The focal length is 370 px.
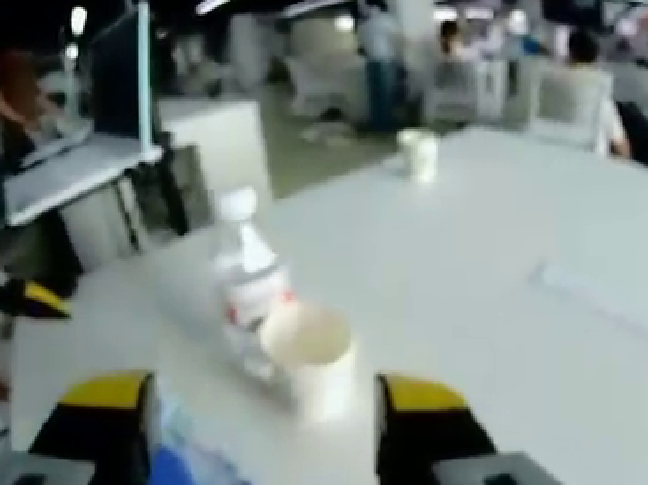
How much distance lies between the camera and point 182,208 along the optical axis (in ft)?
2.506

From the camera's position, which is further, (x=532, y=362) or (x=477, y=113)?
(x=477, y=113)

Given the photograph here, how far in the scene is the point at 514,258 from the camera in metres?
0.446

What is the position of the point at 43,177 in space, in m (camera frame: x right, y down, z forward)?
(-0.501, -0.112, 0.532)

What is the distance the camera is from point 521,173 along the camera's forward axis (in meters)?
0.687

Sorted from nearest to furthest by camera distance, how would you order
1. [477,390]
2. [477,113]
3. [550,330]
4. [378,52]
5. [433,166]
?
[477,390] < [550,330] < [433,166] < [477,113] < [378,52]

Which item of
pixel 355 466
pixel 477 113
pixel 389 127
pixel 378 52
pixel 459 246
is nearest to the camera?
pixel 355 466

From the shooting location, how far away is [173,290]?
1.512ft

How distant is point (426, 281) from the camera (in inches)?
17.06

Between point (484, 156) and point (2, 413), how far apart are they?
96.2cm

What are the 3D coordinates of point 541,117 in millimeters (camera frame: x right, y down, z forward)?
(1140, -597, 1619)

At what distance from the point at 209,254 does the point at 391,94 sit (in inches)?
123.44

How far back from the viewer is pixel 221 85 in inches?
165.55

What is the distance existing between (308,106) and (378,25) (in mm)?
1127

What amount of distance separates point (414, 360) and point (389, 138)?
10.896 feet

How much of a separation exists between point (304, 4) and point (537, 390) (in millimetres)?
4725

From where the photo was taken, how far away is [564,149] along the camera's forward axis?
80.0 cm

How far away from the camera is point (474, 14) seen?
8.619 ft

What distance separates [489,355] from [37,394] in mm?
457

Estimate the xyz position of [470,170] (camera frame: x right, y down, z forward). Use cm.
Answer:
(30.7, -14.2, 72.7)

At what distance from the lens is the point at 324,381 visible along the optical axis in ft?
0.817

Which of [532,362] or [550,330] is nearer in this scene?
[532,362]

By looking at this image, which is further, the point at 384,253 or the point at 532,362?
the point at 384,253
